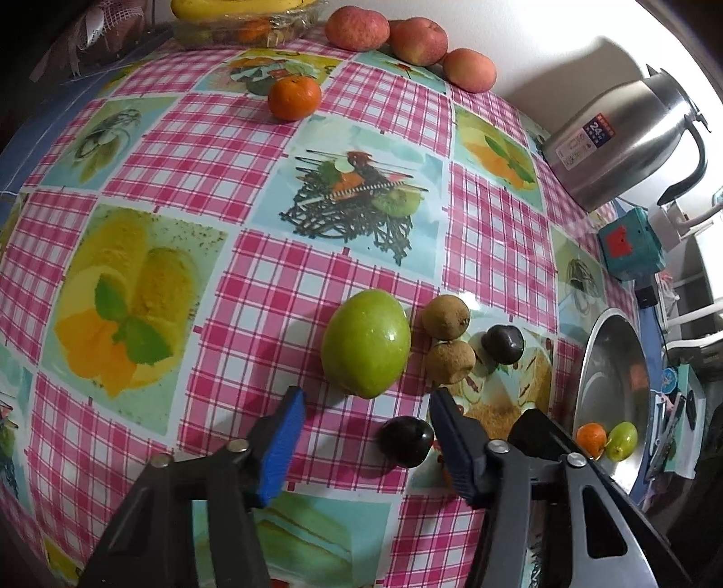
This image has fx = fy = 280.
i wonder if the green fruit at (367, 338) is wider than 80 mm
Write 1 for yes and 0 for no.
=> 0
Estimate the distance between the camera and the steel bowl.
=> around 201 mm
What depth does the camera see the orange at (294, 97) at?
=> around 142 mm
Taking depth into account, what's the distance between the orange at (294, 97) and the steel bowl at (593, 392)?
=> around 363 mm
